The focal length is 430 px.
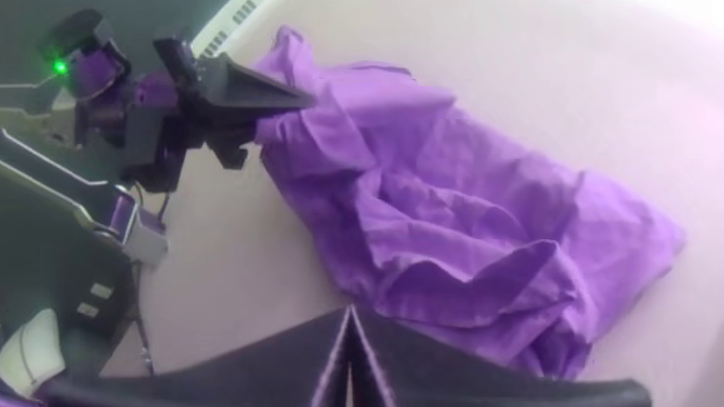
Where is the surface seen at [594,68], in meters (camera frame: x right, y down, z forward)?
(0.210, -0.122, 0.334)

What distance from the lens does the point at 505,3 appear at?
1.426 ft

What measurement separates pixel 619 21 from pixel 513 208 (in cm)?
23.5

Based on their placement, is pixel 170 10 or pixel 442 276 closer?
pixel 442 276

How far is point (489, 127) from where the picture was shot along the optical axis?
0.35 meters

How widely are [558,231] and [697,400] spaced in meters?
0.15

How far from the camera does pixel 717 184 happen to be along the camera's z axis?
0.23 meters

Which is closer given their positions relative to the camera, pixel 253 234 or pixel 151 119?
pixel 151 119

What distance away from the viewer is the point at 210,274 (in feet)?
1.71

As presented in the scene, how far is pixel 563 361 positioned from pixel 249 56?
2.404ft

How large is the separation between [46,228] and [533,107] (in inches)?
80.83

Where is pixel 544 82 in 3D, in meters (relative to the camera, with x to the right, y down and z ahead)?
(0.168, -0.112, 0.360)

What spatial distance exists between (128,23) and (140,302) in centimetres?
133.3

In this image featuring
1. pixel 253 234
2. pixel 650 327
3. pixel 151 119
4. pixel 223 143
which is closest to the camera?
pixel 650 327

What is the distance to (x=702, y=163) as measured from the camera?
9.59 inches

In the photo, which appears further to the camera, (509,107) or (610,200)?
(509,107)

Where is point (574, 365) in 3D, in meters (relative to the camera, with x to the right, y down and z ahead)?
(0.131, 0.099, 0.228)

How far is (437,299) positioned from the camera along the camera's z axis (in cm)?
26.4

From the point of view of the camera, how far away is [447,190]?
330 millimetres

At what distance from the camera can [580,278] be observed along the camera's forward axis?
0.23 metres

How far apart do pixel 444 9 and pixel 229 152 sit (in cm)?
32.4

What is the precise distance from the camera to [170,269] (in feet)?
1.93

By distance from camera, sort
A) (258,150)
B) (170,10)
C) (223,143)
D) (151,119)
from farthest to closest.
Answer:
(170,10), (258,150), (223,143), (151,119)
